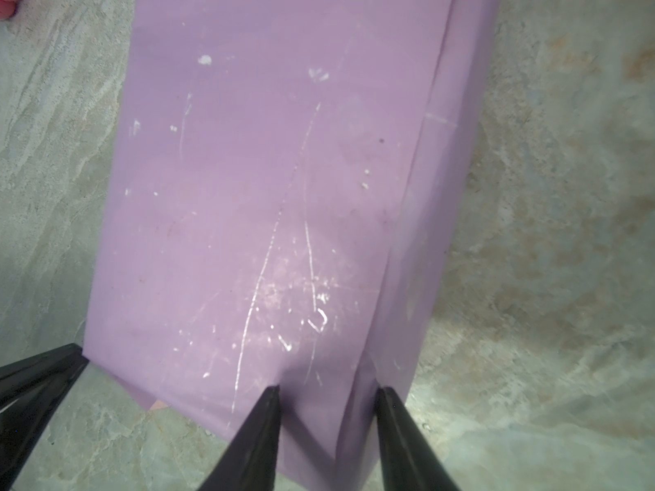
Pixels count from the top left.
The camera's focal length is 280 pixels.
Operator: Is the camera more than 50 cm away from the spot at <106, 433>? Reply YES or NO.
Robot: NO
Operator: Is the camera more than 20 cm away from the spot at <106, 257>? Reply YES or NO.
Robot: NO
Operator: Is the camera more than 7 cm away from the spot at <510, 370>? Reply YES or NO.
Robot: YES
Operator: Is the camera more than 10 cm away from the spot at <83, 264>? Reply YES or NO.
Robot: YES
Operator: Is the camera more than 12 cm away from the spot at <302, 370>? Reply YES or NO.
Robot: NO
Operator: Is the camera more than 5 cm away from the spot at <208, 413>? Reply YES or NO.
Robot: YES
